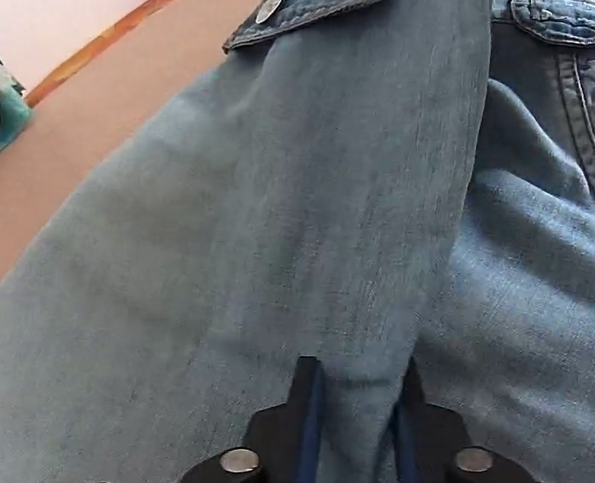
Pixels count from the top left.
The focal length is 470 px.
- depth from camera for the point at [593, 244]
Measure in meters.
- The depth is 0.122 m.
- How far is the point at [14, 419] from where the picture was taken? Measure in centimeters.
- Looks like 12.3 cm.
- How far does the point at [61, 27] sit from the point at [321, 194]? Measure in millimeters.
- That's roughly 467 mm.
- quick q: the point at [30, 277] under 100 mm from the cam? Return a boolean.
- false
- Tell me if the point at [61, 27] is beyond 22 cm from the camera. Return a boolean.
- true
